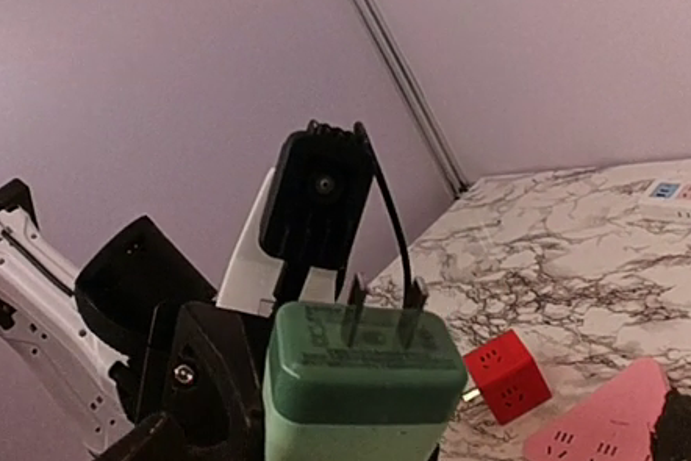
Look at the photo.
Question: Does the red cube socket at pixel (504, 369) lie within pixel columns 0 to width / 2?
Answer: no

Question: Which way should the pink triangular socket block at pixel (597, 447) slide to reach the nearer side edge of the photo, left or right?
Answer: right

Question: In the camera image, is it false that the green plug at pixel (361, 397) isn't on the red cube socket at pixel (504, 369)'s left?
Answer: yes

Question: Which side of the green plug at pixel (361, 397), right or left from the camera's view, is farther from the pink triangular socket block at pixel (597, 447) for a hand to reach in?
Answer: left

